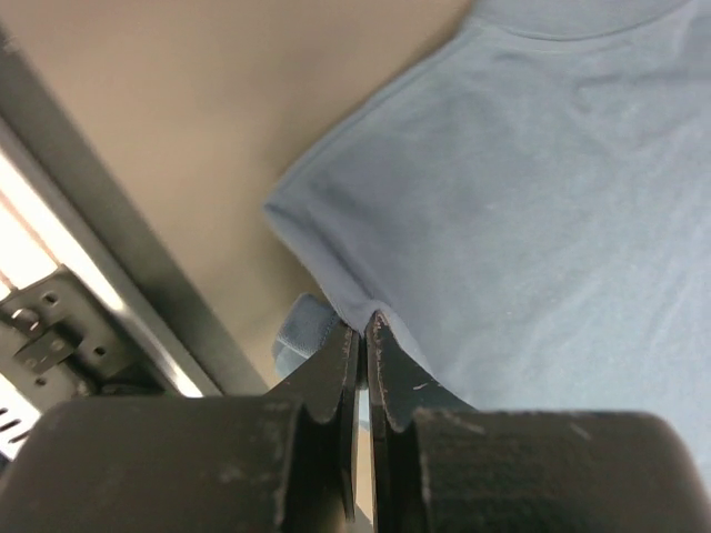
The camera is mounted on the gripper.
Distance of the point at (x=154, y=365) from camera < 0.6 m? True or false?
True
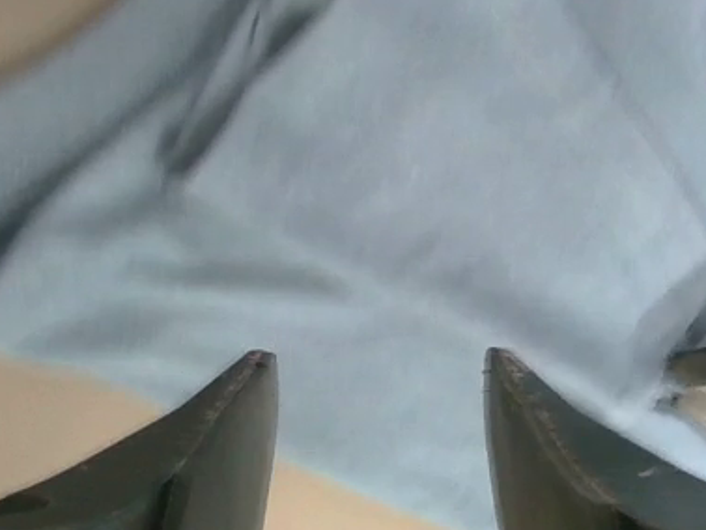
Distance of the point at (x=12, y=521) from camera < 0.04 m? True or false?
False
